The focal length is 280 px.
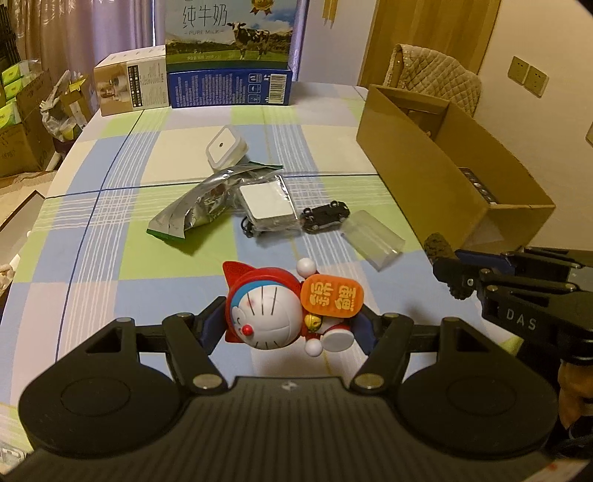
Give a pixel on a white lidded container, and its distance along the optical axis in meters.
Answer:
(226,148), 0.405 meters

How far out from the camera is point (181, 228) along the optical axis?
295mm

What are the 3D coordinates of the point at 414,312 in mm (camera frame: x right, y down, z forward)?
(151, 93, 299)

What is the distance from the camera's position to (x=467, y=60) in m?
0.72

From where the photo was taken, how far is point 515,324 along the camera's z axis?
0.360 ft

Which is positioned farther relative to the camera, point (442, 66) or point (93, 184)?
point (442, 66)

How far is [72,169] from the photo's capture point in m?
0.40

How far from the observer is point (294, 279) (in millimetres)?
138

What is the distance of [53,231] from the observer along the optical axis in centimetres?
31.2

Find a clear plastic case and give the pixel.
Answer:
(374, 237)

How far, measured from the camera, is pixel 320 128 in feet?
1.84

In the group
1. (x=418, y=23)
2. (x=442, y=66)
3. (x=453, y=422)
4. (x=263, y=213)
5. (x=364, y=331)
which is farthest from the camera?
(x=442, y=66)

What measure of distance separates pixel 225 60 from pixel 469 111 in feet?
3.00

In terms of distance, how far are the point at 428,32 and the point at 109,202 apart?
1.01 metres

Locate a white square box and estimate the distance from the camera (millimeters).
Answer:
[269, 204], 340 millimeters

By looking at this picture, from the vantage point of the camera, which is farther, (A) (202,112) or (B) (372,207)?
(A) (202,112)

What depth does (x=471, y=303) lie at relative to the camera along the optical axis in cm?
31.1

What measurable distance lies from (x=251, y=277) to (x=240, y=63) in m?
0.56

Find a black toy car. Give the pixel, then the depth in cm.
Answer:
(326, 216), 36.7 cm

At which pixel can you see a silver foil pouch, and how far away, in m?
(196, 202), 0.313 m

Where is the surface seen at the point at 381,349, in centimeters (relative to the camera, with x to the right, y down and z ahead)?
(2.8, 3.5, 7.6)

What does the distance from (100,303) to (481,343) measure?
0.34m
